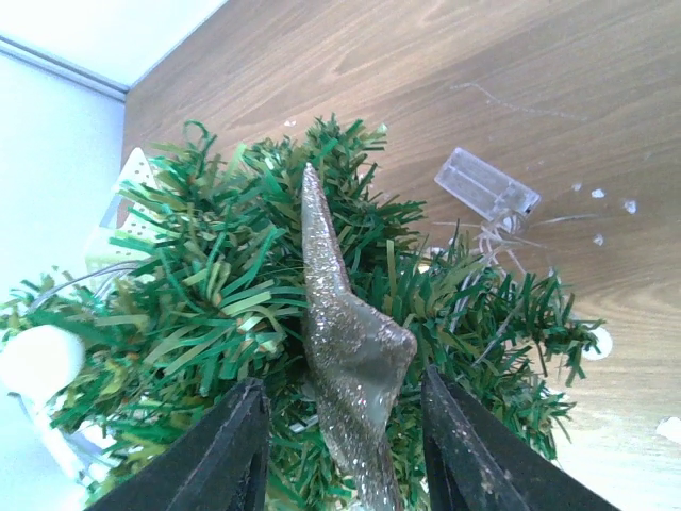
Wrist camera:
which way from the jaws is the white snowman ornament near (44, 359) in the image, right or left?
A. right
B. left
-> B
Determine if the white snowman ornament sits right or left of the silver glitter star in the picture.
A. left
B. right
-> A
